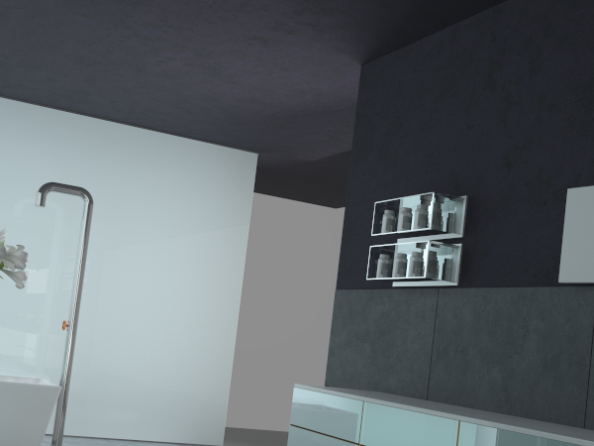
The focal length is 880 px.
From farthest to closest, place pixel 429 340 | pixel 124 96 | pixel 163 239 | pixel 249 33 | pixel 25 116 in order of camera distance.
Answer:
pixel 163 239 → pixel 25 116 → pixel 124 96 → pixel 249 33 → pixel 429 340

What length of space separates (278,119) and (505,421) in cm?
577

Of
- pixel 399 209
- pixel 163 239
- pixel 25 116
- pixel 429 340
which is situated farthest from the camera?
pixel 163 239

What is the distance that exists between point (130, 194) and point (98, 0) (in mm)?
4059

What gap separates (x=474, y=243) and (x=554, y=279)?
801mm

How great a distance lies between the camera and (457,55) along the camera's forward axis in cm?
644

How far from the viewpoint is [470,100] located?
621 centimetres

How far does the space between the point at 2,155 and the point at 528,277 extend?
21.8ft

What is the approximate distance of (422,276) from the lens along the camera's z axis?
6293 mm

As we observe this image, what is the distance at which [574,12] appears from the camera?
5457 mm

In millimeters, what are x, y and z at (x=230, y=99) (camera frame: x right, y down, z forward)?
(-691, -1261, 9114)

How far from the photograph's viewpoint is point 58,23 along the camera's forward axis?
7.38 meters

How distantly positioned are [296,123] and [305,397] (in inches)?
174

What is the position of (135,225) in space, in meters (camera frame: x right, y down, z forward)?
(-1.96, 0.03, 10.58)

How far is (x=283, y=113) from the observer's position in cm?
942

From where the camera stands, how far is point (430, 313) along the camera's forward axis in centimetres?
614

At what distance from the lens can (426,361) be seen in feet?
20.0

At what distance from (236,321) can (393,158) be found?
4.75m

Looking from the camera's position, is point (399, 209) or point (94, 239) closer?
point (399, 209)

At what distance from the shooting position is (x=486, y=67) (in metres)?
6.11

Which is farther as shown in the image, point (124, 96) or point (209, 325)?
point (209, 325)

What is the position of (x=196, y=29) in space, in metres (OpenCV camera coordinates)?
(-0.82, -1.56, 7.19)

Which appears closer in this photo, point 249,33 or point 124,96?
point 249,33
